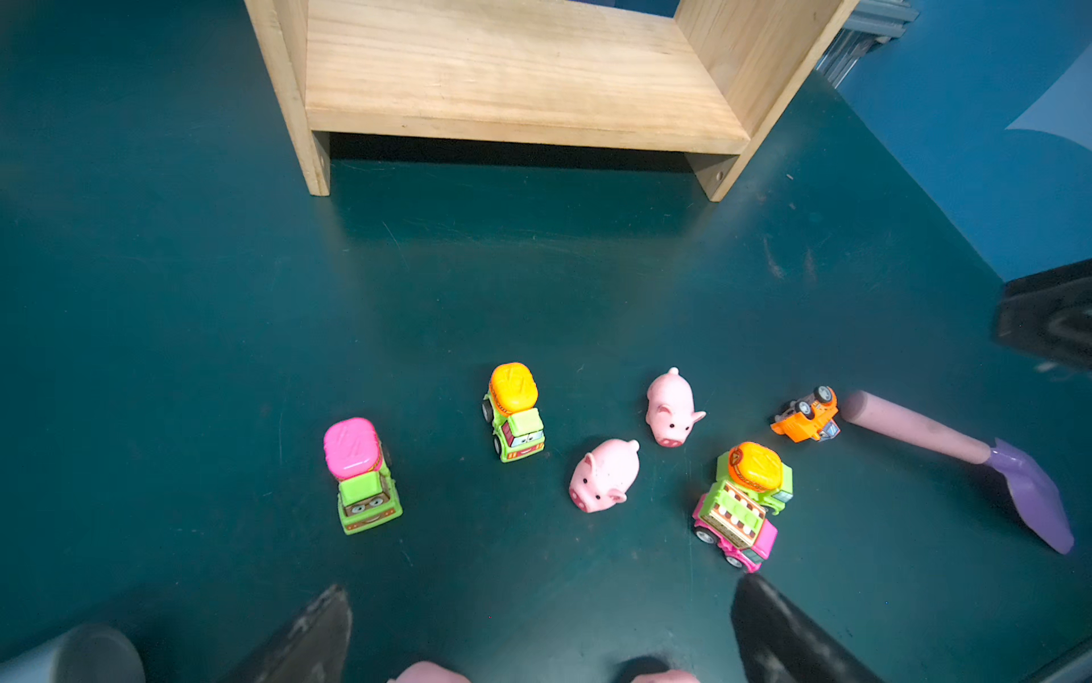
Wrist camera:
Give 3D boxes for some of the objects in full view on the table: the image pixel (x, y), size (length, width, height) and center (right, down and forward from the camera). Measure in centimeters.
- green toy truck: [368, 498]; [5.0, 2.8, 3.3]; [-9.9, 6.9, 19.9] cm
- green toy truck: [510, 399]; [4.8, 2.9, 3.4]; [-2.1, 4.4, 23.6] cm
- pink toy pig: [600, 481]; [4.1, 3.6, 2.6]; [3.6, 8.0, 23.4] cm
- pink toy pig: [671, 415]; [4.2, 3.1, 2.7]; [8.6, 4.8, 26.9] cm

